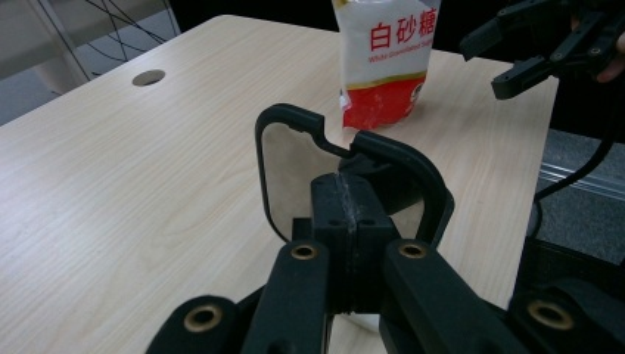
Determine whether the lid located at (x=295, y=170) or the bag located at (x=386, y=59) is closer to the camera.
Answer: lid
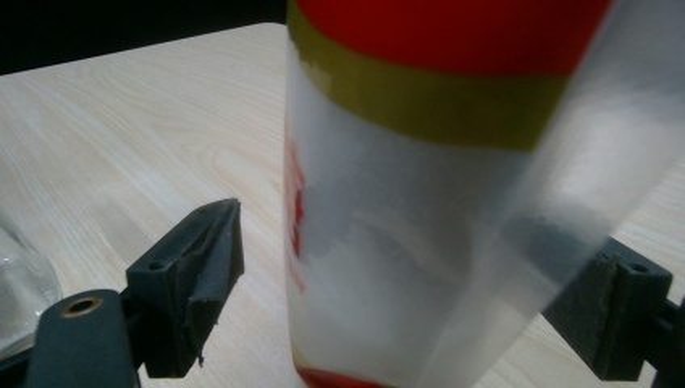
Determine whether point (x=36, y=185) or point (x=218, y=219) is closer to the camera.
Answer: point (x=218, y=219)
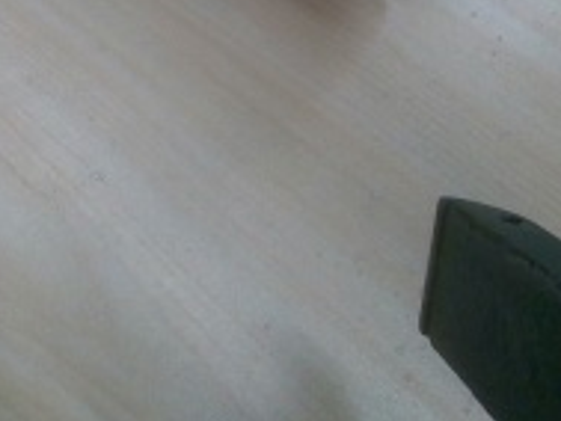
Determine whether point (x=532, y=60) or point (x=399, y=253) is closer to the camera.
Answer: point (x=399, y=253)
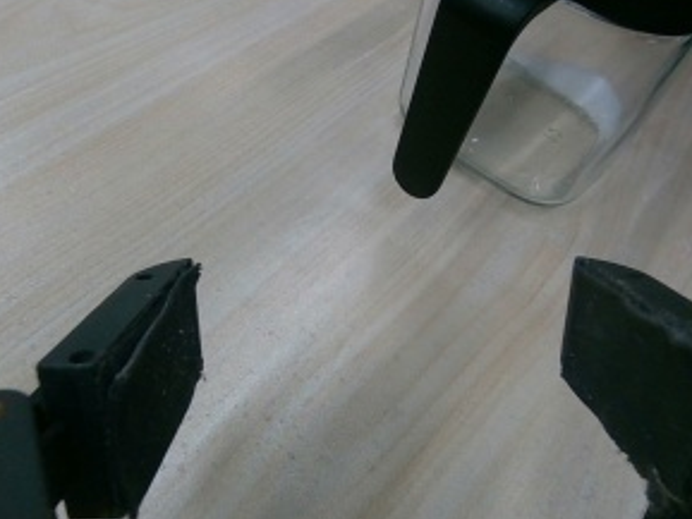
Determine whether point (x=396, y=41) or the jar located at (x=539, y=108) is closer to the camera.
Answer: jar located at (x=539, y=108)
